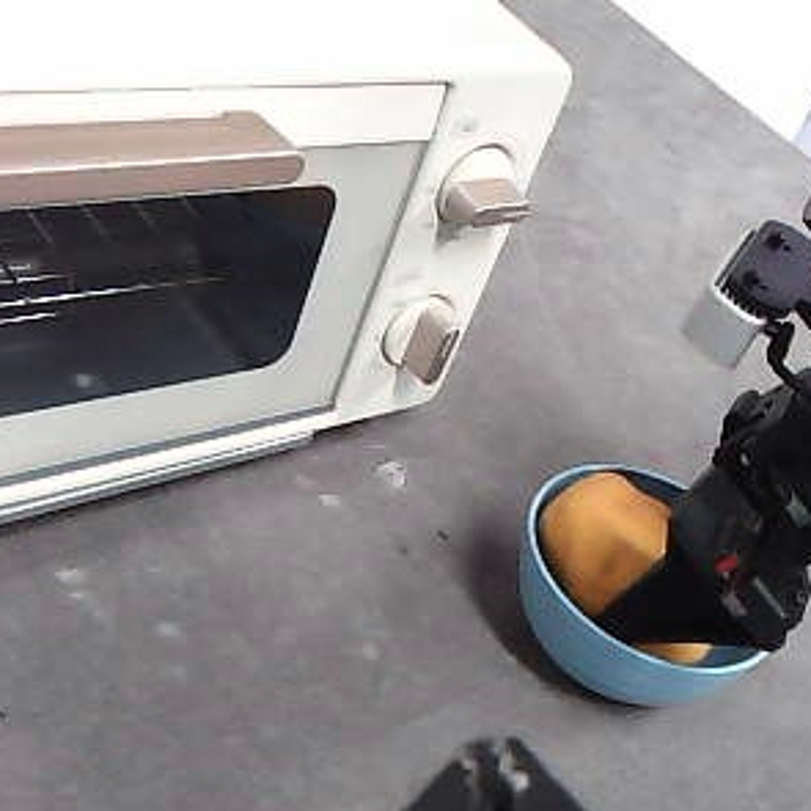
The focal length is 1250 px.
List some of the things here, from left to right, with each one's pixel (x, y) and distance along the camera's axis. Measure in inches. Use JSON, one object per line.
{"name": "blue bowl", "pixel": [575, 644], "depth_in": 20.0}
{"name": "orange bread roll", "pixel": [600, 534], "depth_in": 20.5}

